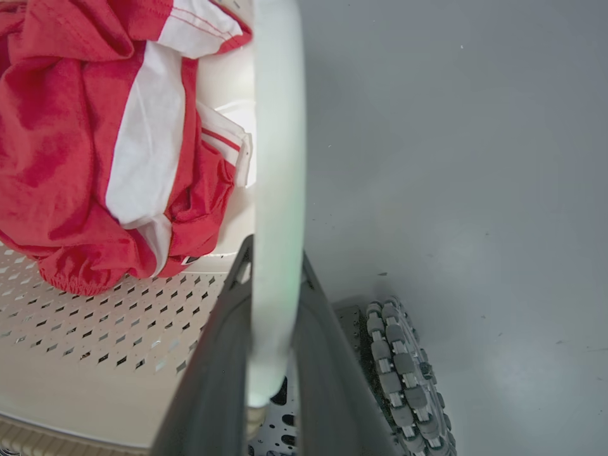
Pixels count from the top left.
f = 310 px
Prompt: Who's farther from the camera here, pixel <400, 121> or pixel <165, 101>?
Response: pixel <400, 121>

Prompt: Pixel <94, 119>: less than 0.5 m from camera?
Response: yes

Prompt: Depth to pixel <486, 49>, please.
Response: about 0.379 m

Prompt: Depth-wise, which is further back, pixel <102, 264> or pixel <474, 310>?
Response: pixel <474, 310>

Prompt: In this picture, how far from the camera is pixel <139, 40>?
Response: about 0.199 m

